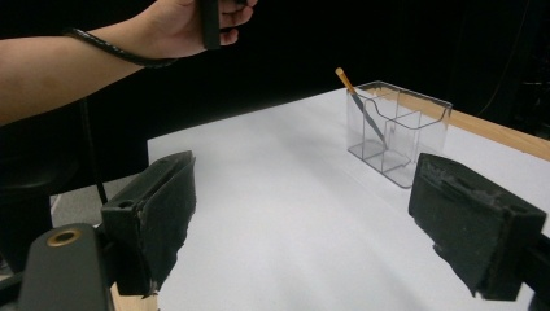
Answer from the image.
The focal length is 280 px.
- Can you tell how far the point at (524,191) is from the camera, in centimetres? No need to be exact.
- 33 centimetres.
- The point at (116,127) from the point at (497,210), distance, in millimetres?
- 1457 millimetres.
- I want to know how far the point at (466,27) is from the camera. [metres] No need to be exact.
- 1.33 metres.
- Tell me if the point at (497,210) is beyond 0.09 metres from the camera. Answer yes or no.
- No.
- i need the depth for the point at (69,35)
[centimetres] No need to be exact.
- 34 centimetres.
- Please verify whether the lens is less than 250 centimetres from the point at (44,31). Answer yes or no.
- Yes.
